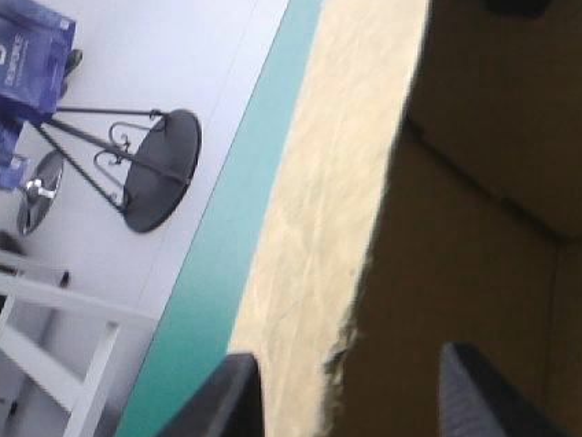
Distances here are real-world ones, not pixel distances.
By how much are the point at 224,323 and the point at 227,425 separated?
509mm

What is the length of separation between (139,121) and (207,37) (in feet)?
1.713

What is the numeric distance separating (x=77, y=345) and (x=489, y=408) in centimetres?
313.7

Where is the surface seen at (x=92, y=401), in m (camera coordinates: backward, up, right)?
(-2.492, -0.653, -0.701)

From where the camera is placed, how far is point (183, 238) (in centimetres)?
274.1

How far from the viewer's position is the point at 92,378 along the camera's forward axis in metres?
2.530

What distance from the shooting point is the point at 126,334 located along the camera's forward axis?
262.6cm

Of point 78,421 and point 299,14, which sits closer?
point 299,14

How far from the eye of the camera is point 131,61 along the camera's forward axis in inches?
145.64

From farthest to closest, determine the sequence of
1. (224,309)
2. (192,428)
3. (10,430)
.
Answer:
(10,430) → (224,309) → (192,428)

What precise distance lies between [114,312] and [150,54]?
1.601 m

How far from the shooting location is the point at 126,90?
3605 mm

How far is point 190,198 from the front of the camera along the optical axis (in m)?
2.812

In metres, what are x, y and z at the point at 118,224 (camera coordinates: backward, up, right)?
(-3.200, -0.028, -0.788)

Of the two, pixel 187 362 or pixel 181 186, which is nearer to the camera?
pixel 187 362

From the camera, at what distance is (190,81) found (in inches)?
123.87

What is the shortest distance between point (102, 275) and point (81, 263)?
25.1 centimetres

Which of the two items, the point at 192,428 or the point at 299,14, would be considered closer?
the point at 192,428

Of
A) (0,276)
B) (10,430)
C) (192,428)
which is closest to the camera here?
(192,428)

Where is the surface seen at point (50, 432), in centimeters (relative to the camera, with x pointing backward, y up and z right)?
(-298.1, -90.5, -101.2)

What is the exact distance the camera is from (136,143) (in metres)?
3.301

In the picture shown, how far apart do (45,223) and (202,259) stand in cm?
347.0

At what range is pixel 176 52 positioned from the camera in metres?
3.335
